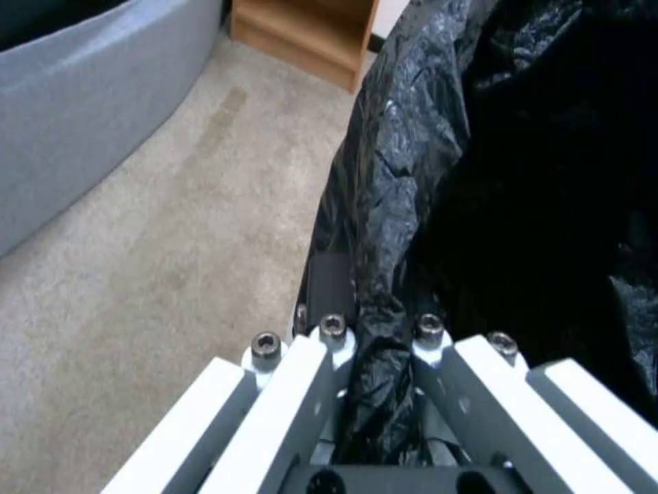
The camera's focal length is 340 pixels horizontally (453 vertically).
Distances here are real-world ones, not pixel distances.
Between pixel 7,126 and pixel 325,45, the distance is 0.807 m.
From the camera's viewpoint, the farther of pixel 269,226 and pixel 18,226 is pixel 269,226.
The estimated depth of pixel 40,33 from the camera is 0.442 m.
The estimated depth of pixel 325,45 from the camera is 1.022 m.
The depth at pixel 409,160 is 0.114 m.
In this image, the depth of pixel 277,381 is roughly 0.075 m.
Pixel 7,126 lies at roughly 0.405 m from the camera.
